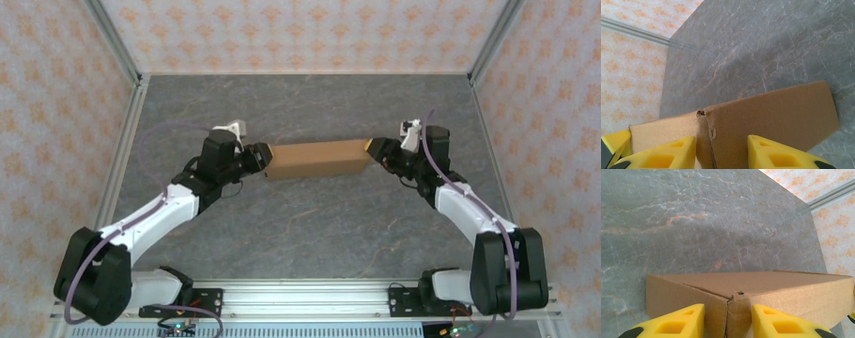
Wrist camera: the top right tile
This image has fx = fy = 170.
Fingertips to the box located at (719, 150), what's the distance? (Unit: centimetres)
0.6 centimetres
